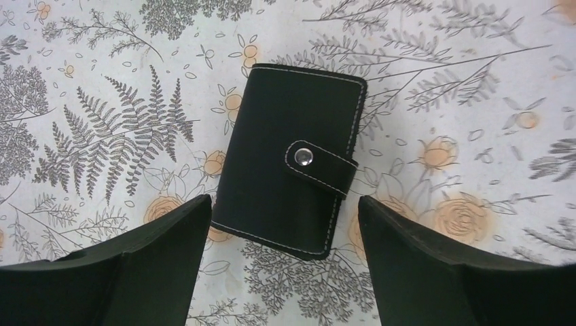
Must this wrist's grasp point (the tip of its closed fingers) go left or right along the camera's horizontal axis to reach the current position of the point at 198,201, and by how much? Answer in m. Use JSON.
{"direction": "left", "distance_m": 0.040}

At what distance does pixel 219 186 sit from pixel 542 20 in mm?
203

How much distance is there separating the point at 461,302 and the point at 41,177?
30.5cm

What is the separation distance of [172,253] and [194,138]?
120 mm

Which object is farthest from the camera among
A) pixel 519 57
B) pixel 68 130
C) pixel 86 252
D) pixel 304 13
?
pixel 68 130

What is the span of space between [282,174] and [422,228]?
0.280ft

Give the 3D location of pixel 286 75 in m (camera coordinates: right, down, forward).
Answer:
(-0.002, -0.054, 0.172)

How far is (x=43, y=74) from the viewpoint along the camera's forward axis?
0.822 ft

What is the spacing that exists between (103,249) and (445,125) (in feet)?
0.560

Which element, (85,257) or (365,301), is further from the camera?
(365,301)

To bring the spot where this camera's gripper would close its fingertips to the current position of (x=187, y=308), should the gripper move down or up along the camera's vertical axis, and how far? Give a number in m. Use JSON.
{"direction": "down", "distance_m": 0.039}

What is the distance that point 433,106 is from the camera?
168 mm

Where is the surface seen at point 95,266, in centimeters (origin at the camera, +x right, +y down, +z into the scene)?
(-4.3, 2.2, 6.3)

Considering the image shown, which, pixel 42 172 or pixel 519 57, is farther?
pixel 42 172

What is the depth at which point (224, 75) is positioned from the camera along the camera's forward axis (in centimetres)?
20.5

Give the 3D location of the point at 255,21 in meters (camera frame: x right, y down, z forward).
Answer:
(-0.024, -0.100, 0.202)

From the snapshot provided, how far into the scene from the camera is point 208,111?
20.6cm

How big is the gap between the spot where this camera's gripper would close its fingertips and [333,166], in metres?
0.033

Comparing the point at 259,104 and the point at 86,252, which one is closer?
the point at 86,252

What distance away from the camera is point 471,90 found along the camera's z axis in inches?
6.43

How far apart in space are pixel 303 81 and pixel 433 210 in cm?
10.4

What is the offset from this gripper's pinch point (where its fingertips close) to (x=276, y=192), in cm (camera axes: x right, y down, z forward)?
(-0.5, -0.4, 1.7)

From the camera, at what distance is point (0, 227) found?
251 millimetres

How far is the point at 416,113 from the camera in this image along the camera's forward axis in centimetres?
17.0

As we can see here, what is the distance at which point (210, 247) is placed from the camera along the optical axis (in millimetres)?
198

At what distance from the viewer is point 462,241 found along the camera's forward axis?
0.522ft

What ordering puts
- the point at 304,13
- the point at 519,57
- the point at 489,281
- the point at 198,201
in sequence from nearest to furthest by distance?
the point at 489,281 < the point at 198,201 < the point at 519,57 < the point at 304,13
